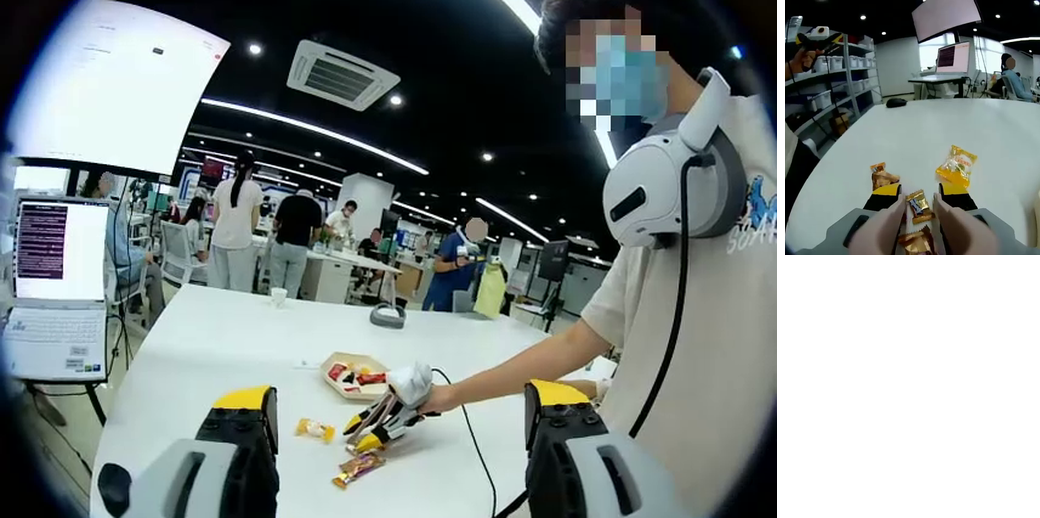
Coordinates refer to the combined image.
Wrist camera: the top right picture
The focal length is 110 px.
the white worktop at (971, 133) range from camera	24cm.
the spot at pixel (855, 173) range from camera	17cm.
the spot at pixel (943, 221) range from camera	6cm.
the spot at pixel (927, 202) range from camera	11cm.
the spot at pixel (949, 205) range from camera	7cm.
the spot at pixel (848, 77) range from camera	165cm.
